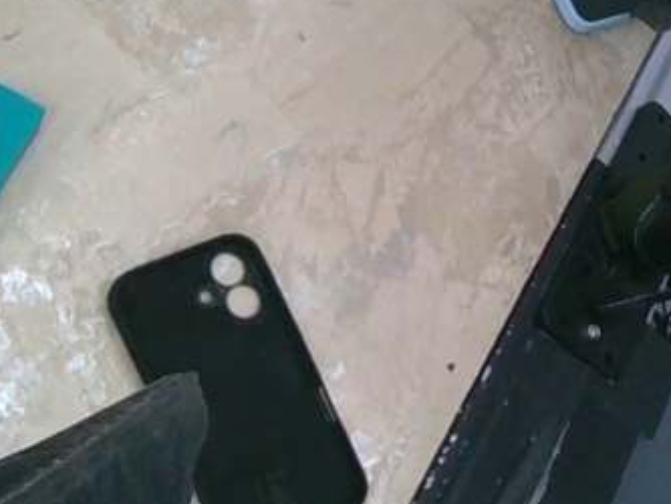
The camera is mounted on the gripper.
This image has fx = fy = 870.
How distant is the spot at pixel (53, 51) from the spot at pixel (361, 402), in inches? 8.9 inches
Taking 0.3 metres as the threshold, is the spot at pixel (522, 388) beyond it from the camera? yep
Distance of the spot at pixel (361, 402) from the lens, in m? 0.459 metres
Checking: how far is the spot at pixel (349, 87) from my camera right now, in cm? 50.2 centimetres
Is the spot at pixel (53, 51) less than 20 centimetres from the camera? nope
